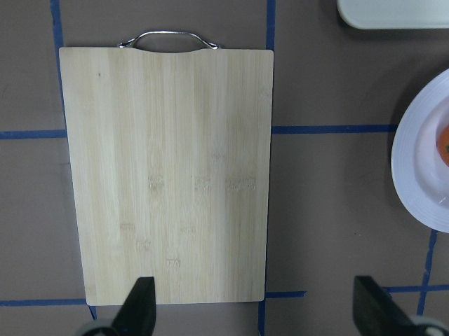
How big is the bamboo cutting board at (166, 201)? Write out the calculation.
Real size ≈ 32.4 cm
Opposite edges: (166, 53), (166, 303)
Size in pixels = 303 - 53 = 250 px
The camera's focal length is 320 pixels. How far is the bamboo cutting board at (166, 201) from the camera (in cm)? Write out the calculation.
Depth = focal length × real size / size in pixels = 320 × 32.4 / 250 = 41.5 cm
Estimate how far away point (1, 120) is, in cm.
38.1
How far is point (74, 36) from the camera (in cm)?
36.0
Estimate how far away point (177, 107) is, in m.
0.38
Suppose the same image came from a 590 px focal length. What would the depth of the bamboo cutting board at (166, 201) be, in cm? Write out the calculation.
Depth = focal length × real size / size in pixels = 590 × 32.4 / 250 = 76.5 cm
